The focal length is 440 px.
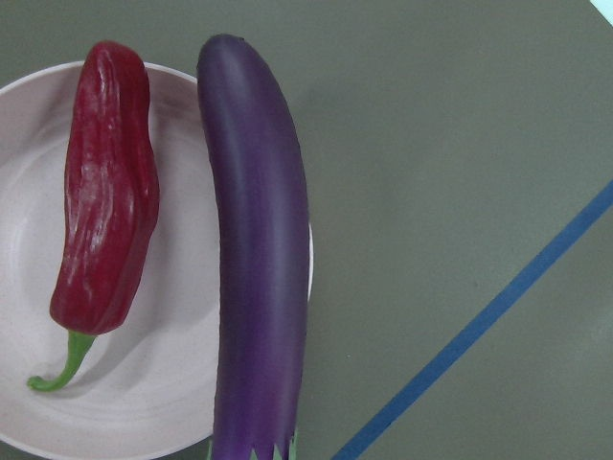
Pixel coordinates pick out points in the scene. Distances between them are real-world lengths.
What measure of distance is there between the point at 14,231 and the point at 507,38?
30.0cm

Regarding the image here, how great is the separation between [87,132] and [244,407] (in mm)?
138

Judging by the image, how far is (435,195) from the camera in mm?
258

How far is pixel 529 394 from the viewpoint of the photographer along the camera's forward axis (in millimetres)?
256

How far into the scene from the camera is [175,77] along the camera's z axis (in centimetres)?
22.1

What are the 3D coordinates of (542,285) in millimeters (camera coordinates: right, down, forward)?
(138, 31, 259)

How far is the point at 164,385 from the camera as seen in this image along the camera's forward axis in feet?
0.783

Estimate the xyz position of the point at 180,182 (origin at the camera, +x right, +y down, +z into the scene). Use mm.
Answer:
(-70, -27, 246)

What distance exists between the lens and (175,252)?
245 mm

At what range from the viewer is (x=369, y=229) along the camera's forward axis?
255 millimetres

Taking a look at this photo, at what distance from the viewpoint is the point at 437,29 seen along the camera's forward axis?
0.263 m

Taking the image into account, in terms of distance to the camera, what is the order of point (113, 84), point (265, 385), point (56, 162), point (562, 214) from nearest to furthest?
point (265, 385) → point (113, 84) → point (56, 162) → point (562, 214)

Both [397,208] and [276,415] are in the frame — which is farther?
[397,208]

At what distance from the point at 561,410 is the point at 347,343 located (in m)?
0.132

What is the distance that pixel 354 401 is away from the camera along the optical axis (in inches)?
9.86

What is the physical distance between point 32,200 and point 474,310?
25.3cm

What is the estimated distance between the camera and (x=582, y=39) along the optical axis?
0.879 ft

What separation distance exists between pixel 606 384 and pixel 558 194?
11.5 cm

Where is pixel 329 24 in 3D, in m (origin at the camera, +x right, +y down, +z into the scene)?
(0.014, -0.121, 0.259)

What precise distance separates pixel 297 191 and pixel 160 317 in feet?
0.368

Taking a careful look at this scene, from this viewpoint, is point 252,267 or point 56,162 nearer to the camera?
point 252,267

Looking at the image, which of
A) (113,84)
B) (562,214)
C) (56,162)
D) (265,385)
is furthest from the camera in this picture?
(562,214)
